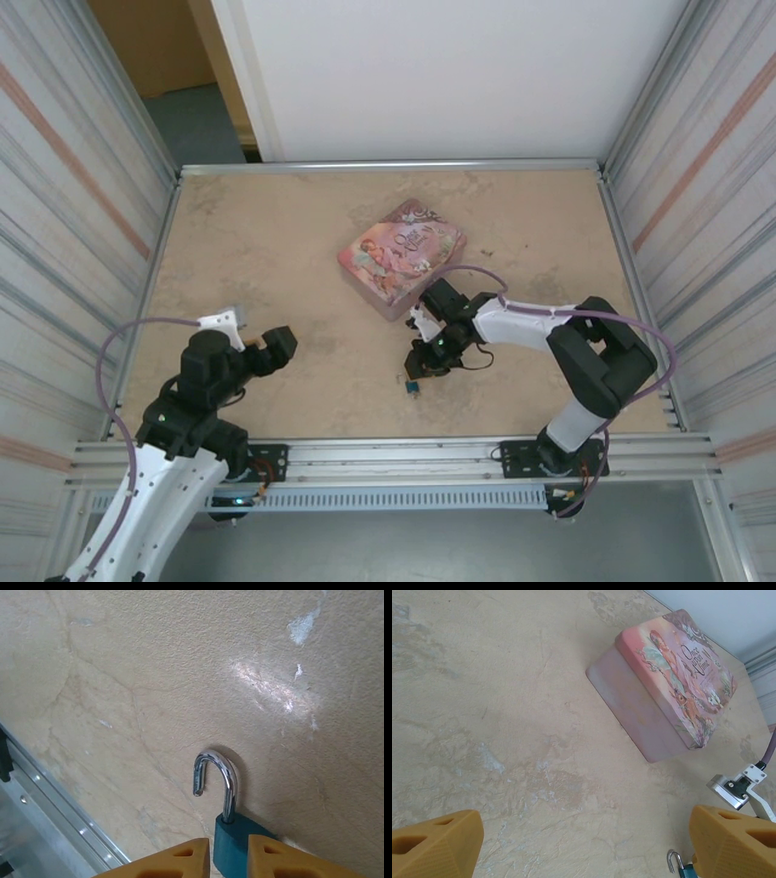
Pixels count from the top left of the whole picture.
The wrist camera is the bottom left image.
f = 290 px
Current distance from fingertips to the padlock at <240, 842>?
Looks like 0.006 m.
